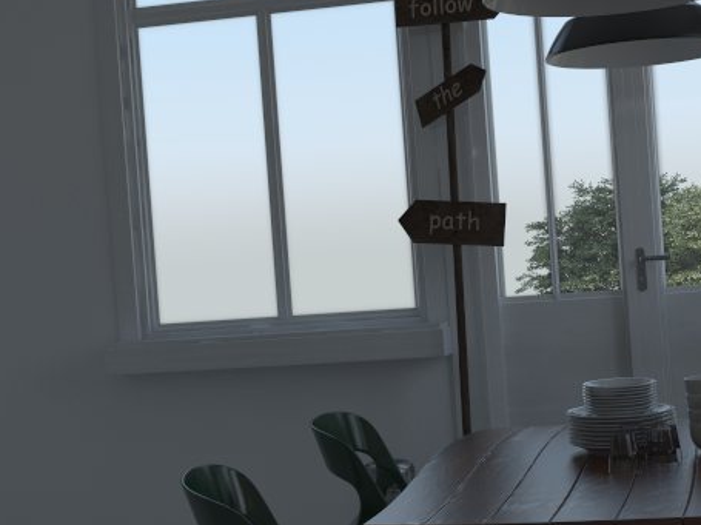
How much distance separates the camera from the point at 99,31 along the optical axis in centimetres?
608

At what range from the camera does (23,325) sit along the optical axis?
6.22 meters

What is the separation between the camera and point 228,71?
600 centimetres

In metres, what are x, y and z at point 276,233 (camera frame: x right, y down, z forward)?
(-0.32, -0.13, 5.94)

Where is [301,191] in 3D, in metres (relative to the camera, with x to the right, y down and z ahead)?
(-0.21, -0.30, 5.92)

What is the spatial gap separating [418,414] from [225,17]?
1908 mm

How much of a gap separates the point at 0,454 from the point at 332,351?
1.68 m

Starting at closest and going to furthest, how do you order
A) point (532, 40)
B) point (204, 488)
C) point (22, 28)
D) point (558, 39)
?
point (204, 488) → point (558, 39) → point (532, 40) → point (22, 28)

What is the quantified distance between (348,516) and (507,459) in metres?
2.21

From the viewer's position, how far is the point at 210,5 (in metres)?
6.00

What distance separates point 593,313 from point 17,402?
2.60 meters

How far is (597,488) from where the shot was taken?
126 inches

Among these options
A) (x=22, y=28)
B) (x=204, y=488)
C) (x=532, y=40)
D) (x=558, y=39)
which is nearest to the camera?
(x=204, y=488)

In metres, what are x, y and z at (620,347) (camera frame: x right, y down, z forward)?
(1.11, 0.35, 5.54)

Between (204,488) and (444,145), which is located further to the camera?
(444,145)

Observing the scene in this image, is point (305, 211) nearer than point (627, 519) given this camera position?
No

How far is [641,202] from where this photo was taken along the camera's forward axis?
5.44m

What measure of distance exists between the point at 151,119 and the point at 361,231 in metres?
1.07

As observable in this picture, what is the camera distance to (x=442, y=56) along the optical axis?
218 inches

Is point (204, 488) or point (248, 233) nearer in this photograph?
point (204, 488)

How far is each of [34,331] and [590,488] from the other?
11.8ft

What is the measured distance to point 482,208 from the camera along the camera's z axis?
545cm

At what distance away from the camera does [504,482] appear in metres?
3.38
